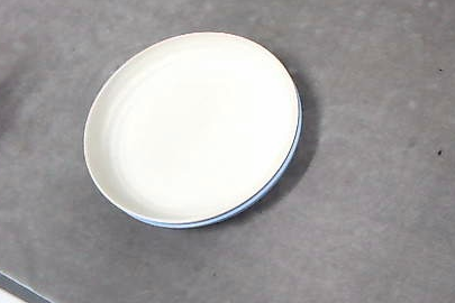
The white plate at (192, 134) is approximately 7.9 inches in width.
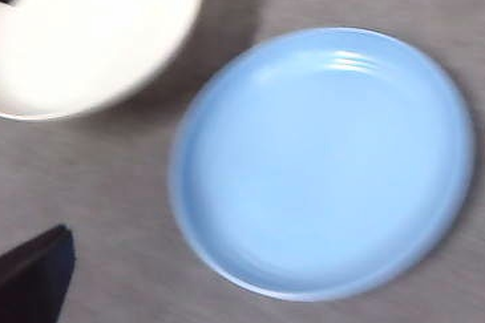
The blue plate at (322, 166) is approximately 8.0 inches in width.
